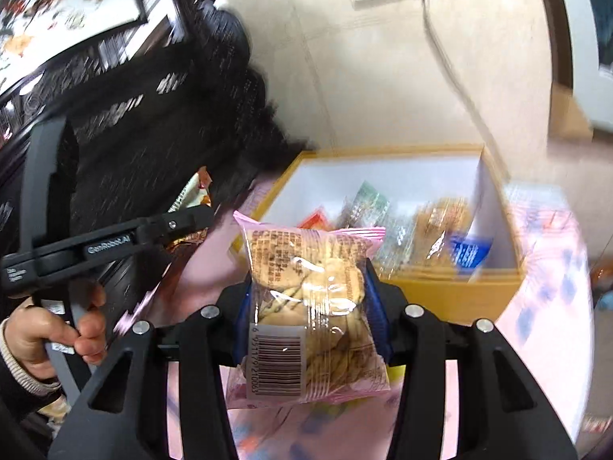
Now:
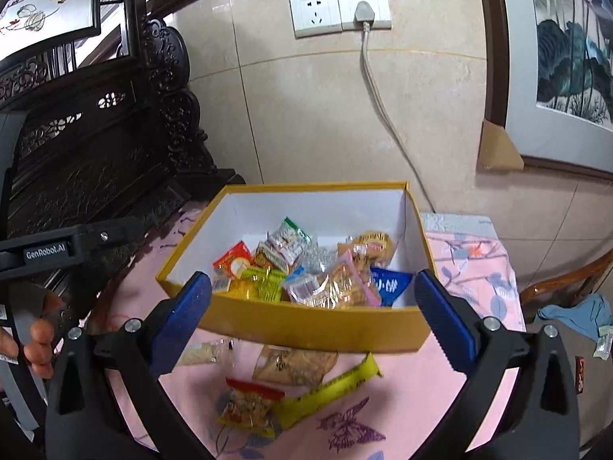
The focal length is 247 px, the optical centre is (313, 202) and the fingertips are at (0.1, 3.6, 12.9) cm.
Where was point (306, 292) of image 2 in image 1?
[390, 259]
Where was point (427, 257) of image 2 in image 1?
[508, 225]
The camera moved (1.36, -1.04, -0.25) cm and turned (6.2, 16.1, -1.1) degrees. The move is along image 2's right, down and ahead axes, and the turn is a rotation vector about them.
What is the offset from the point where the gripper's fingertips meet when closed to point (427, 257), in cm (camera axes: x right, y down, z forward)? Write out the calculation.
Same point in image 1: (508, 225)
Lens distortion: too large to triangulate
Estimated depth ~ 24.8 cm
Right of the camera ~ 12.6 cm
Down from the camera ~ 6.1 cm
From the fingertips = (right, down, depth) - fingertips = (12.6, 6.1, 24.8) - (0.1, 3.6, 12.9) = (12.5, 2.5, 11.9) cm
Between the fingers? no
